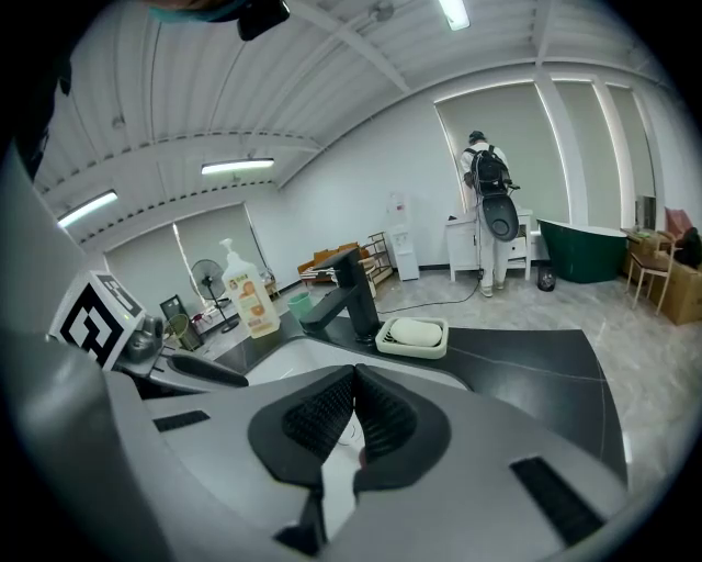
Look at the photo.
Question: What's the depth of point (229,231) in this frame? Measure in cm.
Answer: Roughly 338.4 centimeters

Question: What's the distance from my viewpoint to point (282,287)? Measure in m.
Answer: Roughly 4.417 meters

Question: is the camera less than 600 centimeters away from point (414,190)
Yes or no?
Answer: Yes

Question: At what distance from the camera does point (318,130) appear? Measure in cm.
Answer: Roughly 236.9 centimeters

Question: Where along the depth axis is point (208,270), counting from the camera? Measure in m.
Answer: Roughly 2.801 meters

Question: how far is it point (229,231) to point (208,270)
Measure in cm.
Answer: Roughly 116.4 centimeters

